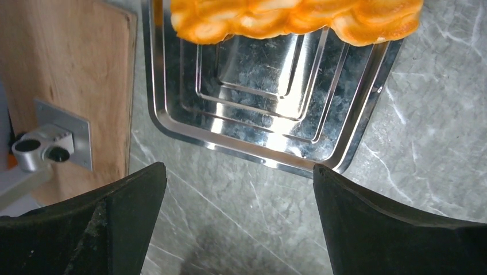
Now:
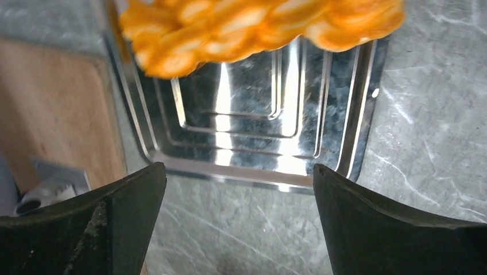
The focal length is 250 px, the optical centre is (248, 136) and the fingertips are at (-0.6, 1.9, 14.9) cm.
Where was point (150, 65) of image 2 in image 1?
[182, 27]
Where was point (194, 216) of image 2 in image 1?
[187, 184]
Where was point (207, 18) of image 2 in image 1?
out of view
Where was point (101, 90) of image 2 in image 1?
[127, 44]
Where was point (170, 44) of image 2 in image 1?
[208, 11]
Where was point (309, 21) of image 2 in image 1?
[338, 13]
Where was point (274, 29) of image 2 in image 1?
[305, 15]
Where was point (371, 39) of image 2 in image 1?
[387, 40]
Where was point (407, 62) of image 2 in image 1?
[411, 68]
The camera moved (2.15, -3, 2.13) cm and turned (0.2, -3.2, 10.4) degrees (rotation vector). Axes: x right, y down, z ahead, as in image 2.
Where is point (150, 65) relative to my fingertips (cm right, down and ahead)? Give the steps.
In image 1: (182, 27)
Lens distortion: small
Corrected for the turn = (182, 27) rotated by (-0.2, 3.2, -10.4) degrees = (179, 42)
Parallax in x = 179 − 150 = 29 px
Pixels from centre = 179 − 248 = -69 px
Depth = (focal length × move right − pixels from centre × move ahead) ÷ parallax = (250 × 2.15 − (-69) × 2.13) ÷ 29 = (537.5 − (-146.97)) ÷ 29 = 684.47 ÷ 29 = 23.6 cm
Right of the camera = (x − centre x) × depth ÷ focal length = (150 − 248) × 23.6 ÷ 250 = -9.3 cm
Down from the camera = (y − centre y) × depth ÷ focal length = (65 − 136) × 23.6 ÷ 250 = -6.7 cm
Offset = (right, down, depth) − fingertips = (-9.3, -6.7, 23.6) − (-0.6, 1.9, 14.9) = (-8.7, -8.6, 8.7) cm
Would the fingertips close on that exact spot? no
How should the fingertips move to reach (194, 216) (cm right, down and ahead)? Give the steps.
In image 1: (187, 184)
Lens distortion: small
Corrected for the turn = (187, 184) rotated by (-0.2, 3.2, -10.4) degrees = (211, 193)
Parallax in y = 193 − 216 = -23 px
Pixels from centre = 193 − 136 = 57 px
Depth = (focal length × move down − pixels from centre × move ahead) ÷ parallax = (250 × (-3) − 57 × 2.13) ÷ (-23) = (-750 − 121.41) ÷ (-23) = -871.41 ÷ (-23) = 37.9 cm
Right of the camera ≈ -8.1 cm
Down from the camera ≈ 12.3 cm
Offset = (right, down, depth) − fingertips = (-8.1, 12.3, 37.9) − (-0.6, 1.9, 14.9) = (-7.5, 10.4, 23.0) cm
Would the fingertips close on that exact spot? no
